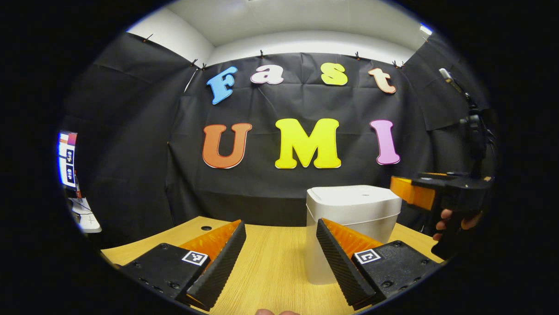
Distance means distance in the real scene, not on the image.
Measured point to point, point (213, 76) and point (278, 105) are 57.5 cm apart.
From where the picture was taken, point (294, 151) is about 71.0 cm away.
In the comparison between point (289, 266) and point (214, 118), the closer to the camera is point (289, 266).
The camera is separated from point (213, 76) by 82.1 cm.
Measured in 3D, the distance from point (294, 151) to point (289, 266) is 55.7 cm.
